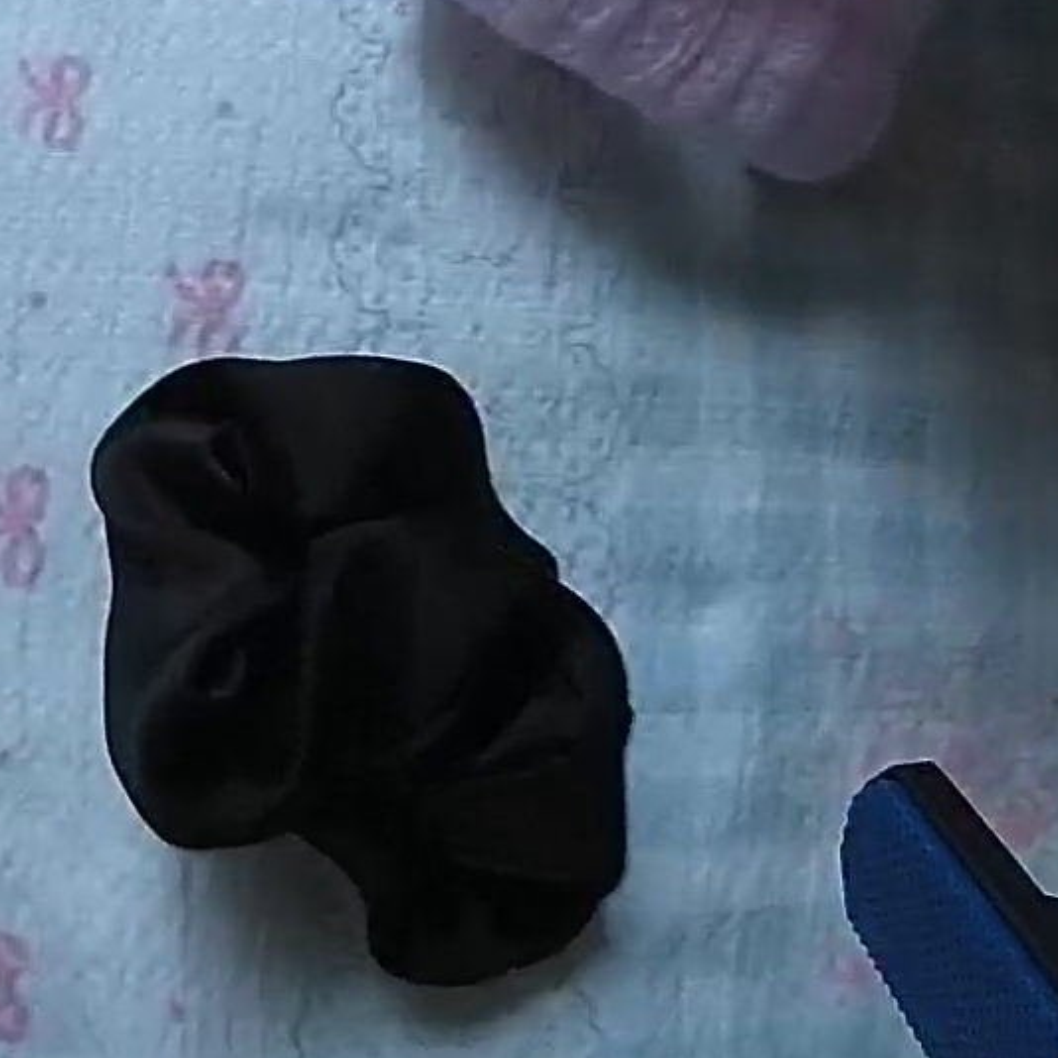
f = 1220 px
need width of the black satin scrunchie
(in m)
To fit around the black satin scrunchie, the fingers should spread 0.054 meters.
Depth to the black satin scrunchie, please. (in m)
Looking through the camera, the black satin scrunchie is about 0.113 meters away.
